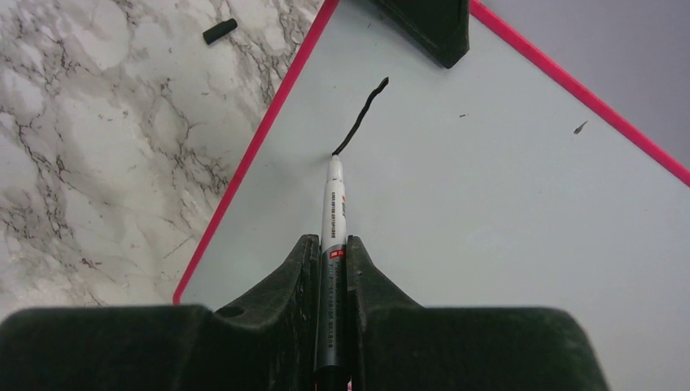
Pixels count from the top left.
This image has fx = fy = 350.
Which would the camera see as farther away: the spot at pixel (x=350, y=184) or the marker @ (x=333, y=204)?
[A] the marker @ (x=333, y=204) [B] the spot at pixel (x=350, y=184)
B
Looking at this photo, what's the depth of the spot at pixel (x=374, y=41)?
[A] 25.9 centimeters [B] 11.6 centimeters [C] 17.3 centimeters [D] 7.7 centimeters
C
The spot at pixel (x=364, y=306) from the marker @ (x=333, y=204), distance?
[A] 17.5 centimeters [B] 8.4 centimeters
B
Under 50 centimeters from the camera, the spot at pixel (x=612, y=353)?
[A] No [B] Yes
B
